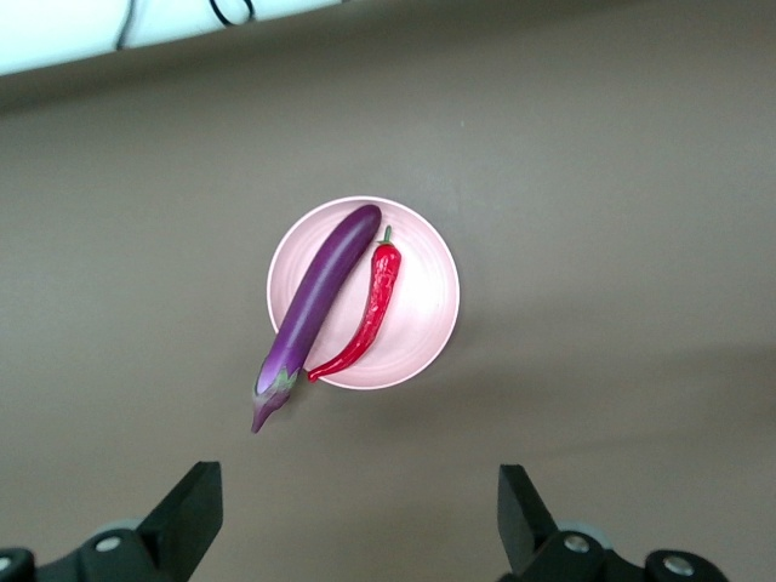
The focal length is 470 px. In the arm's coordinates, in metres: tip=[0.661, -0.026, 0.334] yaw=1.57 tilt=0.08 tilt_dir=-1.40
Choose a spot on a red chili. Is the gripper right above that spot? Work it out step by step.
Red chili: at (374, 304)
Going straight down, the gripper lands at: (408, 322)
Offset right in the picture: about -0.033 m
Offset up in the picture: about 0.022 m
Picture right, in the arm's axes = (cos(yaw), sin(yaw)) = (cos(1.57), sin(1.57)) = (0.001, 1.000)
Picture up, in the arm's axes = (-sin(yaw), cos(yaw)) = (-1.000, 0.001)
Move = offset right * picture right + offset up * picture up = -0.033 * (0.001, 1.000) + 0.022 * (-1.000, 0.001) = (-0.022, -0.033) m
Target = tip + move = (0.661, -0.026) + (-0.022, -0.033) = (0.639, -0.059) m
Length of the move = sqrt((-0.022)^2 + (-0.033)^2) = 0.040 m
Lined up (within 0.02 m)? 0.040 >= 0.02, so no
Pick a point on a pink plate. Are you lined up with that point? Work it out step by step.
Pink plate: at (427, 304)
Going straight down, the gripper lands at: (408, 322)
Offset right in the picture: about 0.020 m
Offset up in the picture: about 0.019 m
Picture right, in the arm's axes = (cos(yaw), sin(yaw)) = (cos(1.57), sin(1.57)) = (0.001, 1.000)
Picture up, in the arm's axes = (-sin(yaw), cos(yaw)) = (-1.000, 0.001)
Move = offset right * picture right + offset up * picture up = 0.020 * (0.001, 1.000) + 0.019 * (-1.000, 0.001) = (-0.019, 0.020) m
Target = tip + move = (0.661, -0.026) + (-0.019, 0.020) = (0.642, -0.006) m
Length of the move = sqrt((-0.019)^2 + 0.020^2) = 0.028 m
Lined up (within 0.02 m)? 0.028 >= 0.02, so no
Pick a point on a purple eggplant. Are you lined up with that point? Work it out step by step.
Purple eggplant: at (318, 297)
Going straight down, the gripper lands at: (408, 322)
Offset right in the picture: about -0.084 m
Offset up in the picture: about 0.033 m
Picture right, in the arm's axes = (cos(yaw), sin(yaw)) = (cos(1.57), sin(1.57)) = (0.001, 1.000)
Picture up, in the arm's axes = (-sin(yaw), cos(yaw)) = (-1.000, 0.001)
Move = offset right * picture right + offset up * picture up = -0.084 * (0.001, 1.000) + 0.033 * (-1.000, 0.001) = (-0.033, -0.084) m
Target = tip + move = (0.661, -0.026) + (-0.033, -0.084) = (0.628, -0.110) m
Length of the move = sqrt((-0.033)^2 + (-0.084)^2) = 0.090 m
Lined up (within 0.02 m)? 0.090 >= 0.02, so no
